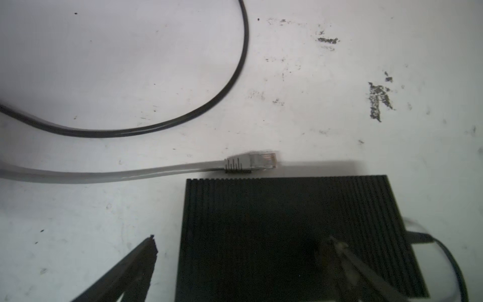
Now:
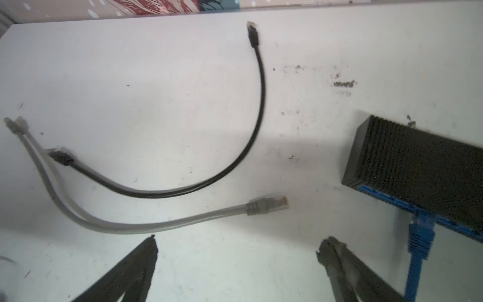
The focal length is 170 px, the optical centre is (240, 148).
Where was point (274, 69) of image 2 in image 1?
[258, 19]
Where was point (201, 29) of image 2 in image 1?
out of view
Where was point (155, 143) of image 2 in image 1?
[108, 78]
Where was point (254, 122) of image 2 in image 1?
[235, 65]
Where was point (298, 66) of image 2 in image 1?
[283, 20]
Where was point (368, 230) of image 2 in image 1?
[355, 172]
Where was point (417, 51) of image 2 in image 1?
[391, 22]
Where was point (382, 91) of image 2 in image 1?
[362, 50]
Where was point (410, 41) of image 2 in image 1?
[384, 13]
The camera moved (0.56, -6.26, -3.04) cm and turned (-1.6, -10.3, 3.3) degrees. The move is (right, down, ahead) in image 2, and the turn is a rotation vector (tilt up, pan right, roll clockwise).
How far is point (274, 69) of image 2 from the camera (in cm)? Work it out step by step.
Match in image 1: (258, 19)
Lens distortion: small, but non-square pixels can throw off triangulation
Depth by eye ≈ 24.3 cm
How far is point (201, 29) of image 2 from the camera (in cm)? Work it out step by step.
Match in image 1: out of view, so can't triangulate
Depth by eye ≈ 30.3 cm
